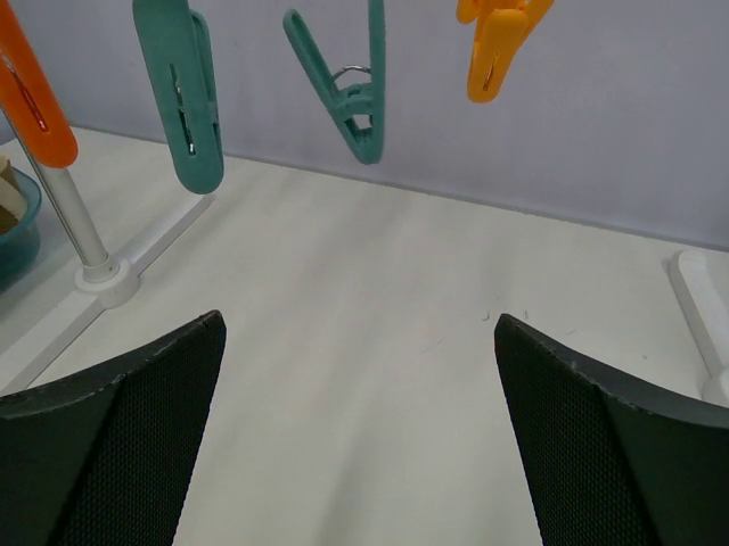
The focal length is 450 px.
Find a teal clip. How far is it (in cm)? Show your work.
Position in the image: (173, 33)
Endpoints: (156, 100), (215, 84)
Apparent size = sqrt((215 - 156)^2 + (100 - 84)^2) = 61 px
True size: about 1.8 cm
Depth = focal length * true size / apparent size = 450 * 1.8 / 61 = 13.3 cm
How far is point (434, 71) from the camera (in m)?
0.538
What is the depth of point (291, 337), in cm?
43.6
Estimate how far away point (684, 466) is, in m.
0.062
